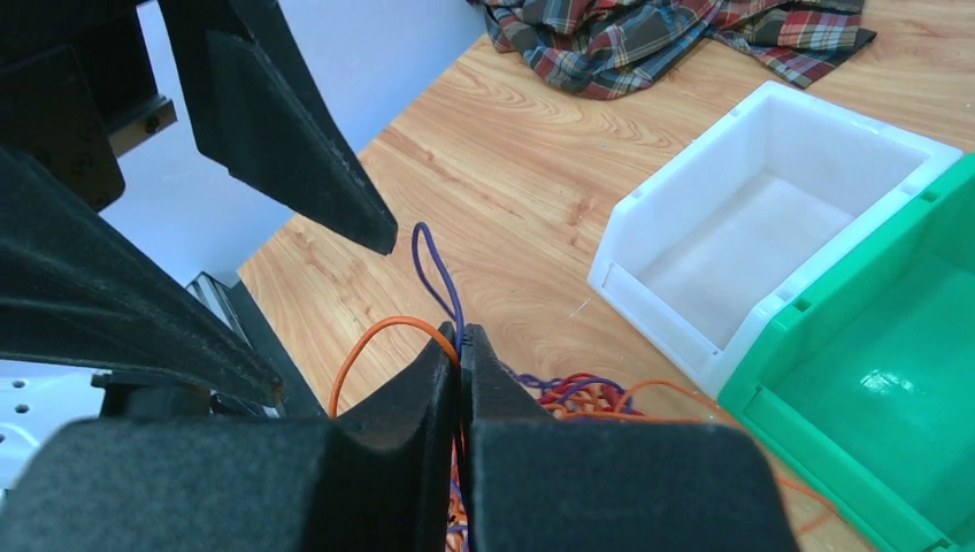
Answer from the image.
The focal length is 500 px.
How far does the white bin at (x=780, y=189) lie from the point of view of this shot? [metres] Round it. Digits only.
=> 0.38
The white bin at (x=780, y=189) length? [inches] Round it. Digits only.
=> 7
